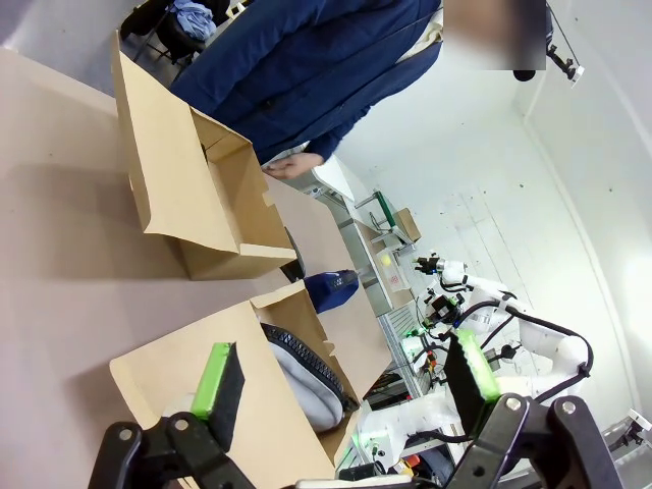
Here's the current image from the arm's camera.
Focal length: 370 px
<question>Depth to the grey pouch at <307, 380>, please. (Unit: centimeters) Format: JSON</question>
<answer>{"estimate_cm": 48.6}</answer>
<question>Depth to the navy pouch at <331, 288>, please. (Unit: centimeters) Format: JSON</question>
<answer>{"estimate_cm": 78.6}</answer>
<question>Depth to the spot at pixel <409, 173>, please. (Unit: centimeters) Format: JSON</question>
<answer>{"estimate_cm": 343.9}</answer>
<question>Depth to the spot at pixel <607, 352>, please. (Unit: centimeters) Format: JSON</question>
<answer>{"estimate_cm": 259.3}</answer>
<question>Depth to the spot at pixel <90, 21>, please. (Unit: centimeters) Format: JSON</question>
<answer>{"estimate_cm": 142.5}</answer>
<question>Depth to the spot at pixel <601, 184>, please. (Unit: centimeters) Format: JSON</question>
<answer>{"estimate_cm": 248.9}</answer>
